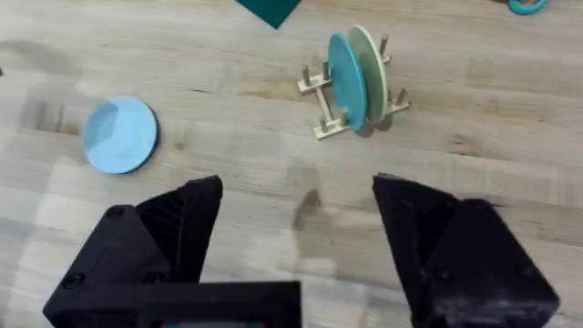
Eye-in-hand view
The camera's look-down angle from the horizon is 79 degrees.
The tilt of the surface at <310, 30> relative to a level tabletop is 0 degrees.
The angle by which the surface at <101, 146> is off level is 3 degrees.
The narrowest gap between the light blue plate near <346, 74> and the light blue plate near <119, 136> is 254mm.
